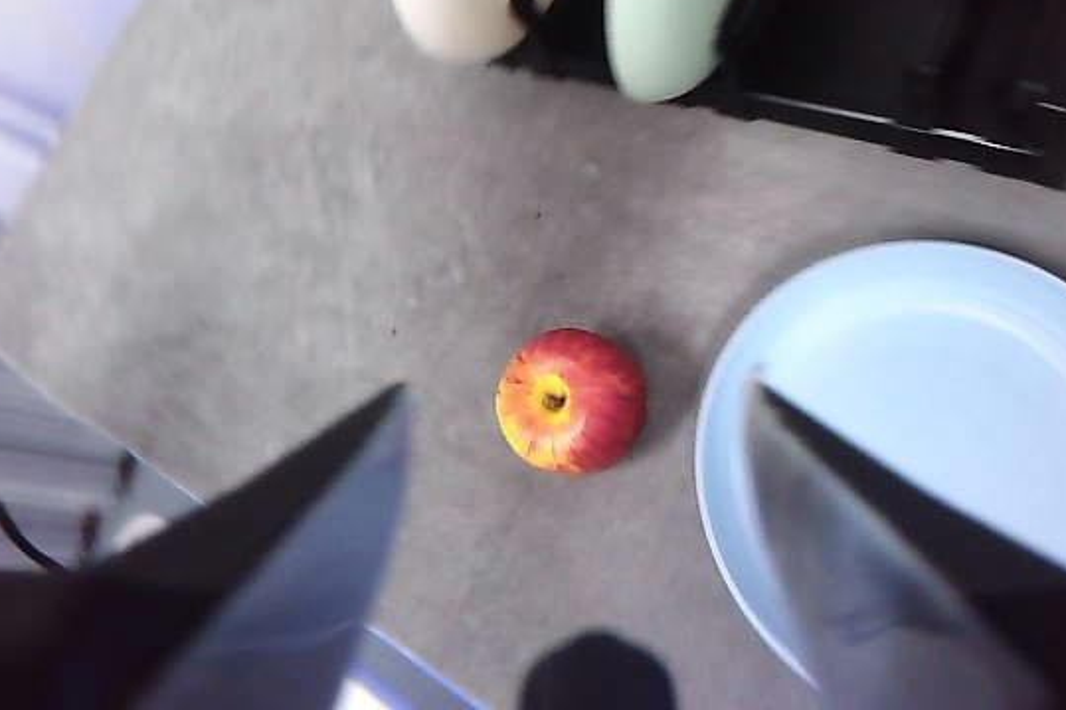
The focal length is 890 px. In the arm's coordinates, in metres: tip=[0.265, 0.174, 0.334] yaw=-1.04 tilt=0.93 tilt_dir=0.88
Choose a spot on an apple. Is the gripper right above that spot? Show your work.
Apple: at (572, 388)
Spot straight below the gripper: (884, 605)
Gap right in the image ≈ -0.124 m
Gap up in the image ≈ 0.095 m
Image right, in the arm's axes = (cos(yaw), sin(yaw)) = (cos(-1.04), sin(-1.04)) = (0.506, -0.862)
Image up, in the arm's axes = (-sin(yaw), cos(yaw)) = (0.862, 0.506)
Move = gap right * image right + gap up * image up = -0.124 * (0.506, -0.862) + 0.095 * (0.862, 0.506) = (0.019, 0.155) m
Goal = tip + move = (0.265, 0.174) + (0.019, 0.155) = (0.284, 0.329) m
Length of the move = sqrt(0.019^2 + 0.155^2) = 0.156 m
Lined up (within 0.02 m)? 0.156 >= 0.02, so no
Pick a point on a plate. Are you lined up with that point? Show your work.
Plate: at (958, 362)
Spot straight below the gripper: (884, 605)
Gap right in the image ≈ 0.048 m
Gap up in the image ≈ 0.102 m
Image right, in the arm's axes = (cos(yaw), sin(yaw)) = (cos(-1.04), sin(-1.04)) = (0.506, -0.862)
Image up, in the arm's axes = (-sin(yaw), cos(yaw)) = (0.862, 0.506)
Move = gap right * image right + gap up * image up = 0.048 * (0.506, -0.862) + 0.102 * (0.862, 0.506) = (0.112, 0.010) m
Goal = tip + move = (0.265, 0.174) + (0.112, 0.010) = (0.377, 0.184) m
Length of the move = sqrt(0.112^2 + 0.010^2) = 0.112 m
Lined up (within 0.02 m)? 0.112 >= 0.02, so no
